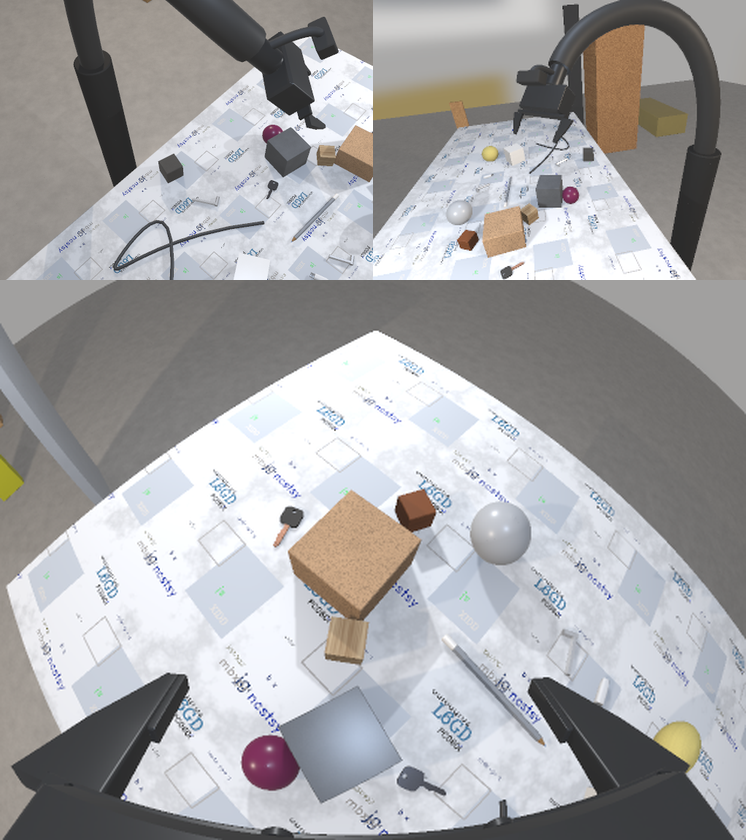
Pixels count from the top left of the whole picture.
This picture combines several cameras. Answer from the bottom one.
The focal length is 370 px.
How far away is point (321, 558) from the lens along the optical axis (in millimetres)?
274

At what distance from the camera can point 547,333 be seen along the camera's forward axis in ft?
6.97

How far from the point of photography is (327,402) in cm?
41.1

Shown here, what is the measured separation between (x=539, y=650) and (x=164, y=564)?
35.6cm

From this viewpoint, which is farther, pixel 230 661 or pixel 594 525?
pixel 594 525

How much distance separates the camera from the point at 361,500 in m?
0.30

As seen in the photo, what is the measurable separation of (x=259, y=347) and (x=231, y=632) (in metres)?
2.00

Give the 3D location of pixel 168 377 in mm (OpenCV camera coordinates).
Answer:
(-1103, -1005, 1630)

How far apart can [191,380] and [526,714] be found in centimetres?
203.3

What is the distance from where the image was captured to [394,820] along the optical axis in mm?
239

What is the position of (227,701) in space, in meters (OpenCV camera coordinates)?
(-0.113, 0.117, 0.266)

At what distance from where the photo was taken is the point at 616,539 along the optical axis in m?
0.36

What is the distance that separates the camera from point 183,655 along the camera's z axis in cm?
27.6

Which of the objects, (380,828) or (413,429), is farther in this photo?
(413,429)

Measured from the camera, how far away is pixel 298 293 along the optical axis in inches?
82.20

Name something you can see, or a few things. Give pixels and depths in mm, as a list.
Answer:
- cube (339, 744): 211 mm
- key (415, 781): 252 mm
- box (353, 555): 277 mm
- pencil (493, 688): 283 mm
- block (347, 640): 269 mm
- ball (269, 763): 214 mm

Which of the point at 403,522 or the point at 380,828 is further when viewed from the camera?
the point at 403,522

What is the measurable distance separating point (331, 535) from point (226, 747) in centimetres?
19.0
